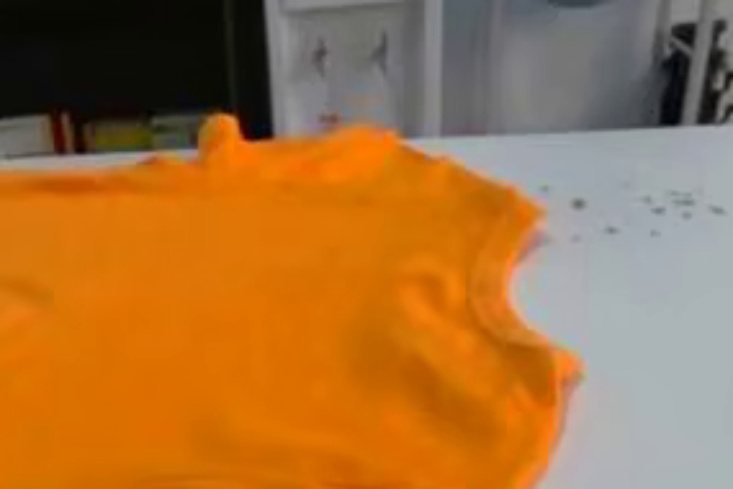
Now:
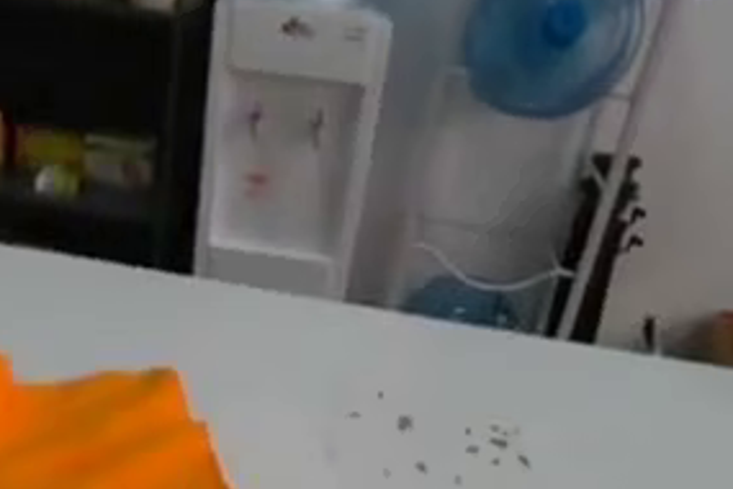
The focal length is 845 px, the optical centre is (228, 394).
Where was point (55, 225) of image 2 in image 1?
hidden
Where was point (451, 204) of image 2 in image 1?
[528, 115]
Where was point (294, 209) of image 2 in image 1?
hidden
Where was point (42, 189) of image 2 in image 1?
hidden
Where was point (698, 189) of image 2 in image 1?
out of view
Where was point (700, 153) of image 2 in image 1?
out of view
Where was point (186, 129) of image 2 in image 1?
[249, 91]
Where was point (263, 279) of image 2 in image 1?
hidden
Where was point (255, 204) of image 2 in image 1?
hidden
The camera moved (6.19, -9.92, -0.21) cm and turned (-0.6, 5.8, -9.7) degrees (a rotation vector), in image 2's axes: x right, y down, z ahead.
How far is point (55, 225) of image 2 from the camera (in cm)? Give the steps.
In image 1: hidden, so can't triangulate
Estimated depth: about 202.7 cm
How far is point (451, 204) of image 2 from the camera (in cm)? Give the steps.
In image 1: (528, 115)
Lens distortion: small
Corrected for the turn = (528, 115) rotated by (0.6, -5.8, 9.7) degrees = (477, 160)
Parallax in y = 160 - 204 = -44 px
Pixels from centre = 160 - 394 = -234 px
Depth = (focal length * move down - pixels from centre * move ahead) / parallax = (845 * (-9.92) - (-234) * (-0.21)) / (-44) = (-8382.4 - 49.14) / (-44) = -8431.54 / (-44) = 191.6 cm
